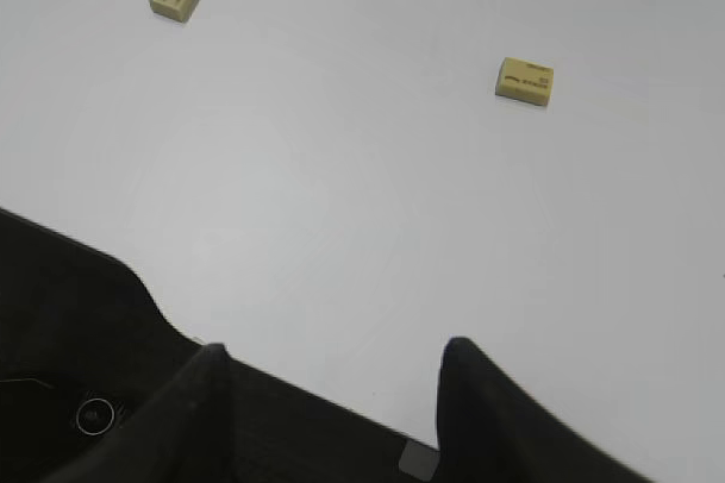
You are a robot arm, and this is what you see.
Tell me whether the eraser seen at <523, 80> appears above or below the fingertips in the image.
above
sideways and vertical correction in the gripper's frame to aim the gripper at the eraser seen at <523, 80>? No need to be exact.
0.12 meters right and 0.03 meters up
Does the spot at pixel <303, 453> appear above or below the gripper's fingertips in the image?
below
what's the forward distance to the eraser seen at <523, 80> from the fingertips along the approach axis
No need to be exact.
0.27 meters
